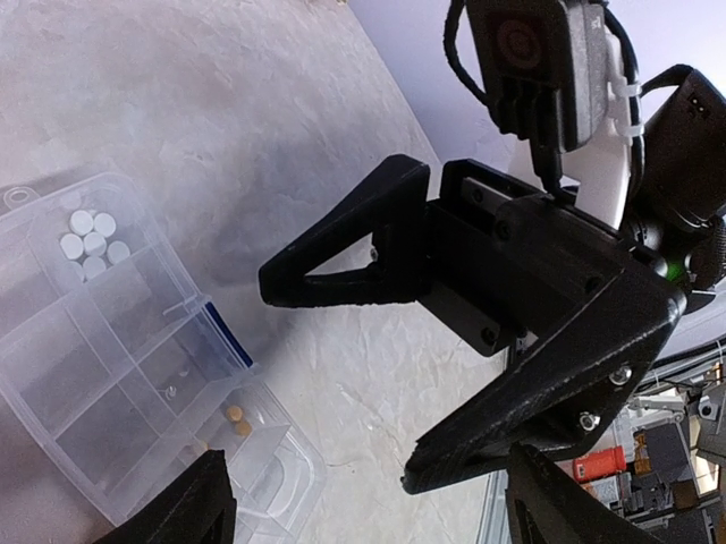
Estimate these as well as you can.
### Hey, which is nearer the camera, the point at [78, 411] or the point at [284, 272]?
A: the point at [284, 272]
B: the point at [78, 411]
B

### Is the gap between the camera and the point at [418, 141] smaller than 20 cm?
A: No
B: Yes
A

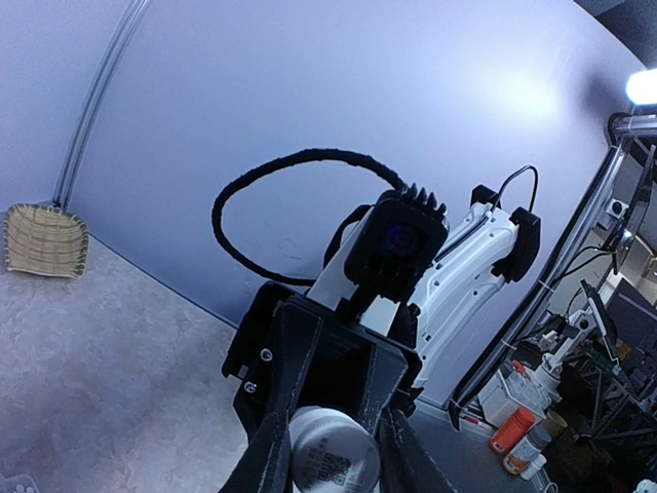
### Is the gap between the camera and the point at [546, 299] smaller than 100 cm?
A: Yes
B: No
A

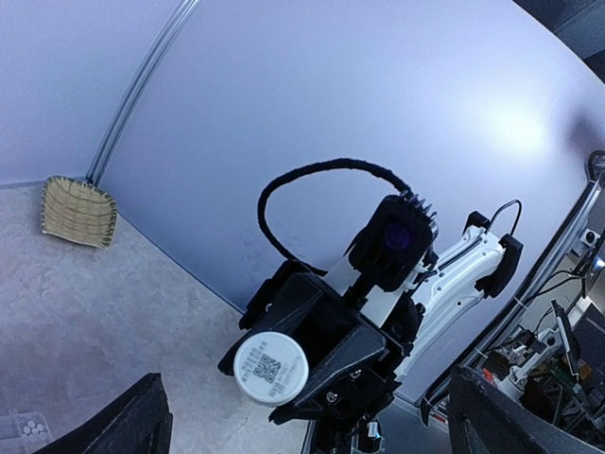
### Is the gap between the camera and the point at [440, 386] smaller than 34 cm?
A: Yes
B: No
B

